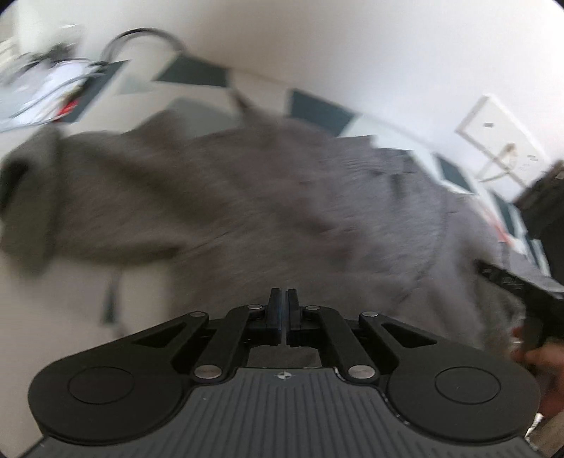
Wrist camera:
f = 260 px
Checking: how far is the surface at (86, 72) from my camera right now?
Answer:
Roughly 25.4 cm
Checking: how far is the surface at (373, 26) from my camera right now?
Answer:
Roughly 25.7 cm
Checking: how far is the surface at (215, 358) from my camera right now?
Answer:
Roughly 6.4 cm
Checking: how far is the surface at (508, 229) from my camera right now?
Answer:
Roughly 37.6 cm
Checking: how far is the surface at (86, 346) from my camera right now?
Answer:
Roughly 12.1 cm
Checking: how far is the surface at (238, 57) from my camera right now?
Answer:
Roughly 31.6 cm
Please verify whether the lens is less than 30 cm from the surface at (300, 207). Write 1 for yes and 0 for no.
Answer:
1
